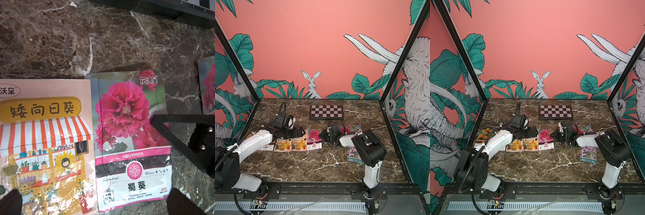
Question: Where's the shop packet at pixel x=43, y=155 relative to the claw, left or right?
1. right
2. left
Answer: 2

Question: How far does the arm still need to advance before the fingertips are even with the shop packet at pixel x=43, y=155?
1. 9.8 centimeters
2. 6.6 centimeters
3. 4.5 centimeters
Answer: 2

